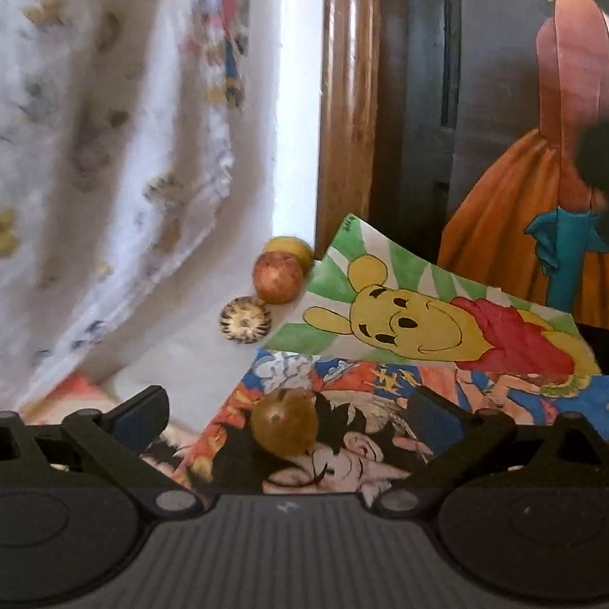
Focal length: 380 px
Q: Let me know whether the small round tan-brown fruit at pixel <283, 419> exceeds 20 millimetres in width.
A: Yes
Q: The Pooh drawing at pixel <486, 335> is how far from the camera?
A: Depth: 41.0 centimetres.
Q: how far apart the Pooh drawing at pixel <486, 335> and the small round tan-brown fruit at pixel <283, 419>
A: Approximately 28.8 centimetres.
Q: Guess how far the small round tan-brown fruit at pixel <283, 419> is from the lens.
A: It's about 25.2 centimetres away.
